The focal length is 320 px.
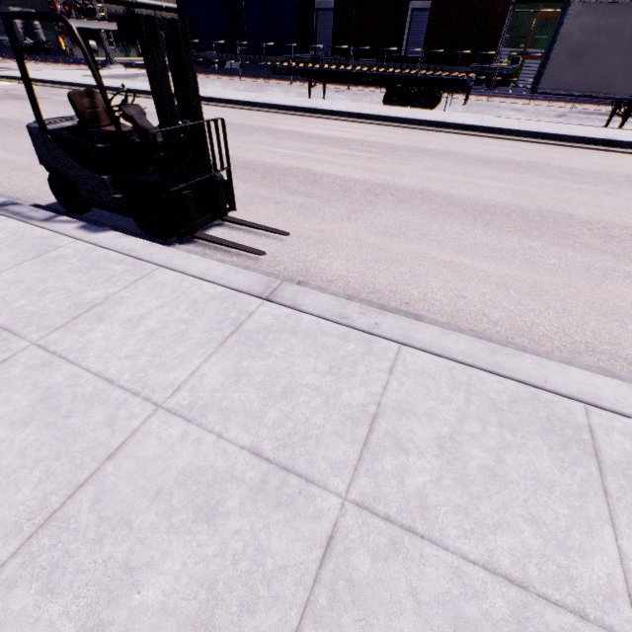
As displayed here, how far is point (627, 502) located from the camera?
1659 mm

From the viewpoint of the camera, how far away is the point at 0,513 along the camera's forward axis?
1519 mm

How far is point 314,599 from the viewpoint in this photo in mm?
1320

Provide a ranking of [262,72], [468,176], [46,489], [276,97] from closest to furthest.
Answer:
[46,489]
[468,176]
[276,97]
[262,72]

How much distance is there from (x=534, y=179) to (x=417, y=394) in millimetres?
7377

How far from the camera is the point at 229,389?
212cm

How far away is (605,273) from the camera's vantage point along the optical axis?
3.99m

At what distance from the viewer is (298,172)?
682 cm

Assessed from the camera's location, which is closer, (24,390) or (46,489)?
(46,489)

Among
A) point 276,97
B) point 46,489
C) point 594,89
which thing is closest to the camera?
point 46,489

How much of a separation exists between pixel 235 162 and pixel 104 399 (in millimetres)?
6617

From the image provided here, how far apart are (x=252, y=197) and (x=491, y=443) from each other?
517cm

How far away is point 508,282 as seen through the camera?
12.3 ft

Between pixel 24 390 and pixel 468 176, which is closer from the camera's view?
pixel 24 390

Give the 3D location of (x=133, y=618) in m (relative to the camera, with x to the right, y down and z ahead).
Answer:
(-0.73, 1.21, 1.26)

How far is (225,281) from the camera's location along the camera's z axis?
3.04 m

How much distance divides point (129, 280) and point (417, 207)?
4.56 metres

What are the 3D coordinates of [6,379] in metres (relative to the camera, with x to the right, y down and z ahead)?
(-2.07, 0.43, 2.11)

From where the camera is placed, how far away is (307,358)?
7.71 feet

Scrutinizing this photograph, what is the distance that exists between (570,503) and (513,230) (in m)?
4.33

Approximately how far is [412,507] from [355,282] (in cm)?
243

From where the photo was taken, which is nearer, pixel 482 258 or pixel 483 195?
pixel 482 258

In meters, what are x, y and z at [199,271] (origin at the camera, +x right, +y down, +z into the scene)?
(-1.16, -0.45, 3.17)
